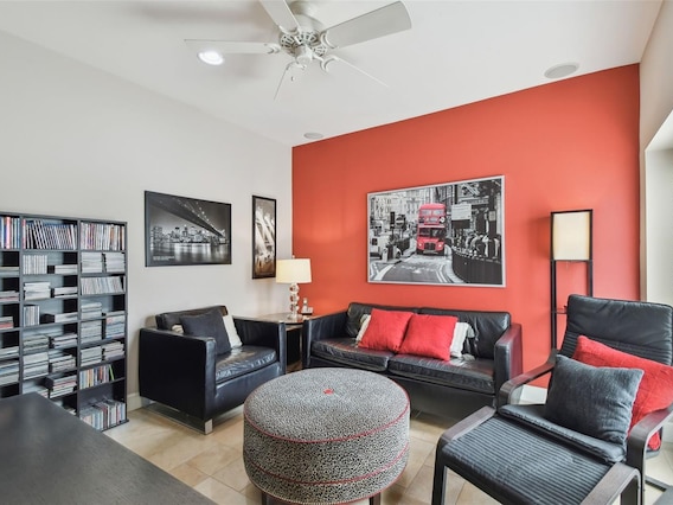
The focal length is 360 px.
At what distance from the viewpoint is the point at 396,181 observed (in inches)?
155

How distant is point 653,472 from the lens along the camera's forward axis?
2116mm

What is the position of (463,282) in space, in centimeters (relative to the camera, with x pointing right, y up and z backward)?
(126, -30, -347)

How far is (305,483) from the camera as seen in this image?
164cm

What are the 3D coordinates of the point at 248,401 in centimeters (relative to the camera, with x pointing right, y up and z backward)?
(-49, -84, -203)

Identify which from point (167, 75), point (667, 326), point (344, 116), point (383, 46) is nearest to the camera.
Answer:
point (667, 326)

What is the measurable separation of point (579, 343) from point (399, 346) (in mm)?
1448

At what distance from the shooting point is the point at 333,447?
1642mm

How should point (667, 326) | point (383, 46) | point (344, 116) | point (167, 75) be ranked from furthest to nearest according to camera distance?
point (344, 116) → point (167, 75) → point (383, 46) → point (667, 326)

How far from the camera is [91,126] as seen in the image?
115 inches

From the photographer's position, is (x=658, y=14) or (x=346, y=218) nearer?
(x=658, y=14)

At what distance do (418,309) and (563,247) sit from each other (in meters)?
1.38

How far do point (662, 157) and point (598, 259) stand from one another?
84 cm

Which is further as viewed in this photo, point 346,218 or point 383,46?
point 346,218

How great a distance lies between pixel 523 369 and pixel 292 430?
2390 mm

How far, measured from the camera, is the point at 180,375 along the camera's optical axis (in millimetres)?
2803

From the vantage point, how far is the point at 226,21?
2303mm

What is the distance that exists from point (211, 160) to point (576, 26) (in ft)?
10.8

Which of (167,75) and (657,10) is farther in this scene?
(167,75)

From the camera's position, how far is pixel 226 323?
352 cm

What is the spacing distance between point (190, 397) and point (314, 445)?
1.51 metres

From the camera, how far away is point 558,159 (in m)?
3.02

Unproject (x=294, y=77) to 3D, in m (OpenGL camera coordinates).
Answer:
(-0.34, 1.44, -2.96)
